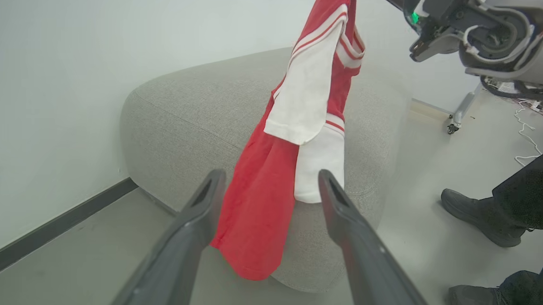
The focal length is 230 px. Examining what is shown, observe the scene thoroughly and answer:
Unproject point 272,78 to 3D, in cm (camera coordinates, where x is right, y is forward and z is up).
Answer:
(0.2, 55.7, 17.5)

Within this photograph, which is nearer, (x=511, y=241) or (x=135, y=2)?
(x=135, y=2)

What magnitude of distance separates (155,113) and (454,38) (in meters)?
0.445

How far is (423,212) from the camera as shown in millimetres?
812

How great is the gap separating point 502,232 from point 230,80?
37.62 inches

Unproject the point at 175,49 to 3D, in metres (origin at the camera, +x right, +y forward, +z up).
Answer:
(-0.247, 0.604, 0.265)

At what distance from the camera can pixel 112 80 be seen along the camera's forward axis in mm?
498

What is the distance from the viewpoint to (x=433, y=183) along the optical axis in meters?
0.969

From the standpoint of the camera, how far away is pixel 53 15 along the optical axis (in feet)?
1.215

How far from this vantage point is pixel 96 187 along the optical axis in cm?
56.1

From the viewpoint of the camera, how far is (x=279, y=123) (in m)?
0.291

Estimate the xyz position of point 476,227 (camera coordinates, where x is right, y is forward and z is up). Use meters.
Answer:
(0.726, 0.783, -0.267)

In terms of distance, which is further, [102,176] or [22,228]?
[102,176]

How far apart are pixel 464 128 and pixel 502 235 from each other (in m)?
1.094

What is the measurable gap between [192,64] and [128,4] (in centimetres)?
22.0

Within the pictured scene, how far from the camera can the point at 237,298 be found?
47.9 centimetres

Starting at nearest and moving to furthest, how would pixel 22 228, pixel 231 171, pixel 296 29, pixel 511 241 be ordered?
pixel 231 171
pixel 22 228
pixel 511 241
pixel 296 29

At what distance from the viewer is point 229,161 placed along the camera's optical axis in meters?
0.379

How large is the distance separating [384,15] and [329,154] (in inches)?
50.06

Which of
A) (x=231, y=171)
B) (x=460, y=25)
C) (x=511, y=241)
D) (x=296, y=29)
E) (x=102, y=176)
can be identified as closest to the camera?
(x=460, y=25)

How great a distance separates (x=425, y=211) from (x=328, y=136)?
2.466 feet

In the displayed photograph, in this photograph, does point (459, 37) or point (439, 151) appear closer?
point (459, 37)

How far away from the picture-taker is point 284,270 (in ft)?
1.310
